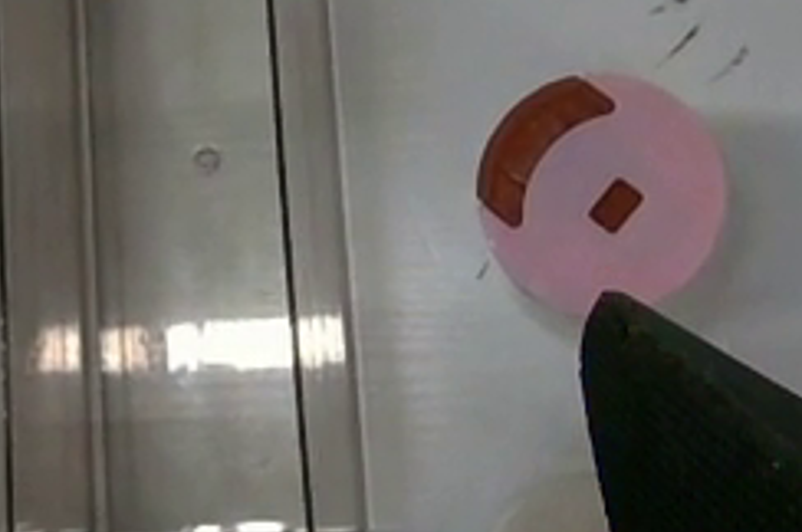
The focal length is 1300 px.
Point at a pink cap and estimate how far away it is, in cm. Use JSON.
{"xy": [599, 169], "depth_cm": 24.6}
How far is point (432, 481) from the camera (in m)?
0.35
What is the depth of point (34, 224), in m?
0.39
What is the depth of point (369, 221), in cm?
36.7
